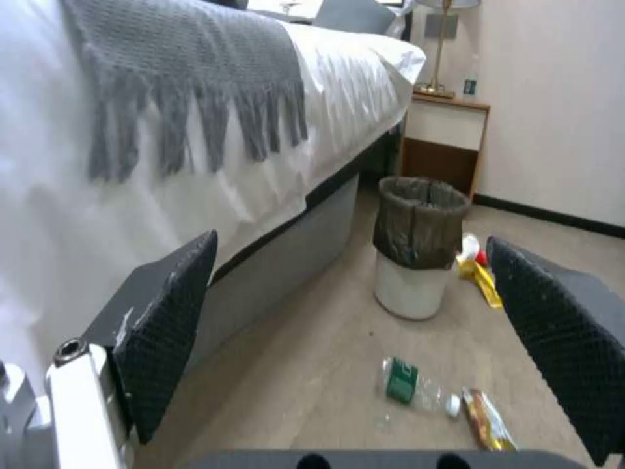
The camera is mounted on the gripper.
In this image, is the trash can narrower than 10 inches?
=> yes
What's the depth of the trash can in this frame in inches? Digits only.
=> 31.1
